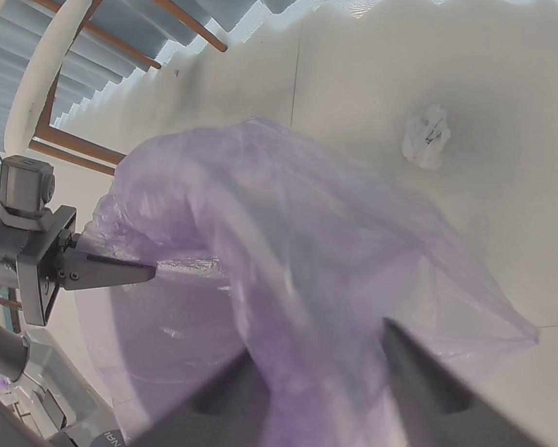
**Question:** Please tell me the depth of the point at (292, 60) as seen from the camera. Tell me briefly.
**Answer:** Maybe 56.6 centimetres.

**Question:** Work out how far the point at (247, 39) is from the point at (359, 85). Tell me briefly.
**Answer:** Somewhere around 41.2 centimetres.

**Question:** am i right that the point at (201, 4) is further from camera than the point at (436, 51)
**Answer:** Yes.

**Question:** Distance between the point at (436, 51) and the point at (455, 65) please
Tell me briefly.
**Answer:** Roughly 5.4 centimetres in a straight line.

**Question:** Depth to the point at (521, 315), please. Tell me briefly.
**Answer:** 31.0 centimetres or so.

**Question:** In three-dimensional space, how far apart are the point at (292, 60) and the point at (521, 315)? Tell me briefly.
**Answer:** 76.4 centimetres or so.

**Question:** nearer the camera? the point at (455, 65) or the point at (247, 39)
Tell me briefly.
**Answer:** Going with the point at (455, 65).

